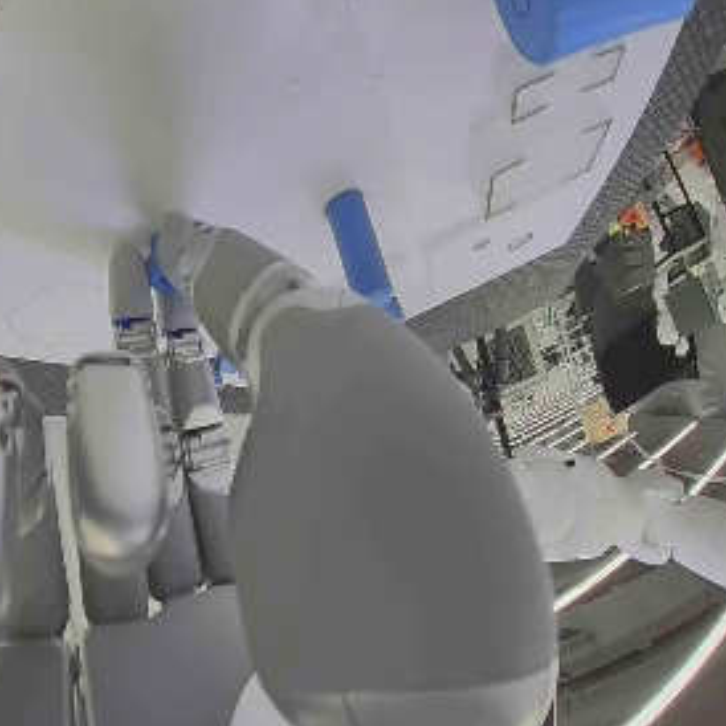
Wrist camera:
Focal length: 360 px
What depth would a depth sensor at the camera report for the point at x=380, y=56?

Approximately 0.093 m.

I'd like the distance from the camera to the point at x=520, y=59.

That's 0.107 m.

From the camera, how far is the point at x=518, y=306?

It's 0.540 m away.

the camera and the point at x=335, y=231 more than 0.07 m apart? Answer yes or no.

yes

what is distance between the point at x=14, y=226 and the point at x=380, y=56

That's roughly 0.129 m.

